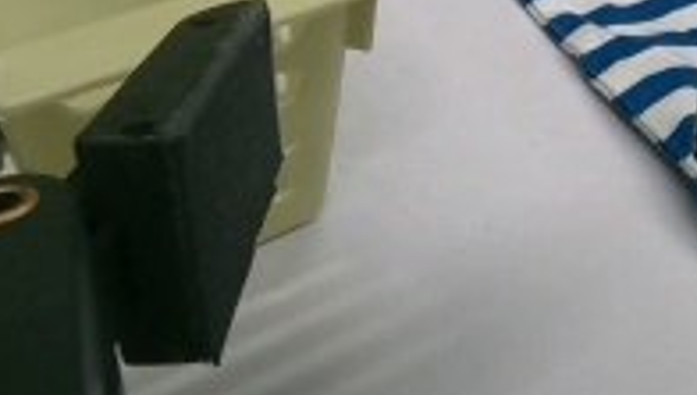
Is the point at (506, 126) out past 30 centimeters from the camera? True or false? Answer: False
